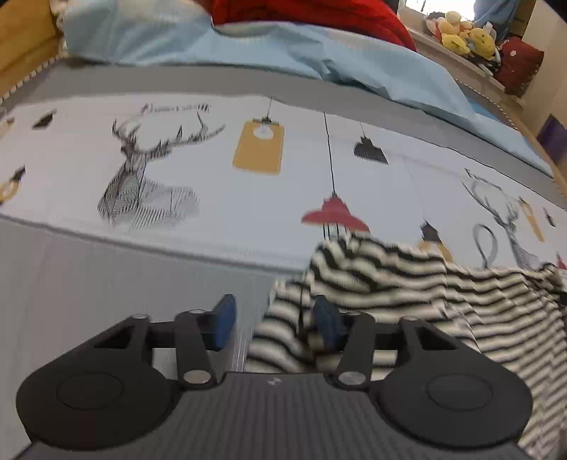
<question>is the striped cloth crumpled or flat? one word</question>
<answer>Crumpled</answer>
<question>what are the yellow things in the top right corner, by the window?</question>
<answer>stuffed toys</answer>
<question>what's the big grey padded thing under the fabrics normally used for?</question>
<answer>It's normally used for sleeping or lying on.</answer>
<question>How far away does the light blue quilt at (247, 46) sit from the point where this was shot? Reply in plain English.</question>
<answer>Somewhere near 51.7 cm.</answer>
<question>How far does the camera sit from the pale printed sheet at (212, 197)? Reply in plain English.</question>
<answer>It's roughly 28.3 cm from the lens.</answer>
